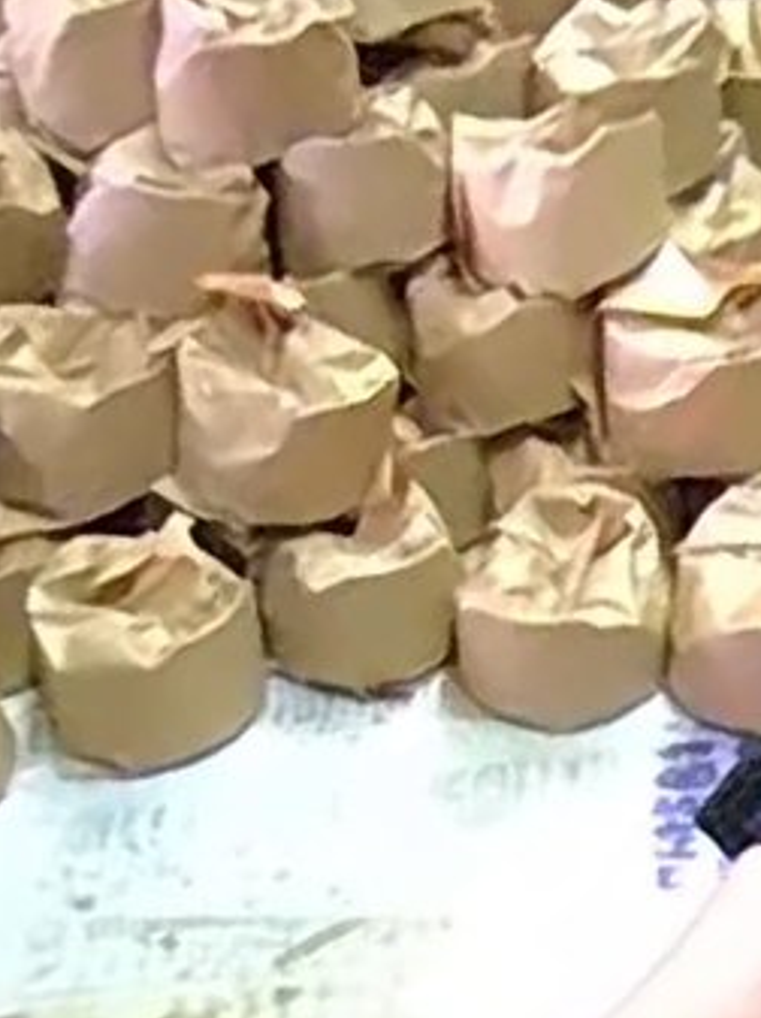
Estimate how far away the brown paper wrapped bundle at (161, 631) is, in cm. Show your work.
Edge pixels: (173, 517), (173, 769)
True size ≈ 9.0 cm
Size in pixels = 769 - 517 = 252 px
Focal length ≈ 1850 px
Depth = focal length * true size / size in pixels = 1850 * 9.0 / 252 = 66.1 cm
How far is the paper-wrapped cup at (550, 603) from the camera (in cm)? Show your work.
Edge pixels: (558, 473), (558, 734)
True size ≈ 9.3 cm
Size in pixels = 734 - 473 = 261 px
Depth = focal length * true size / size in pixels = 1850 * 9.3 / 261 = 65.9 cm
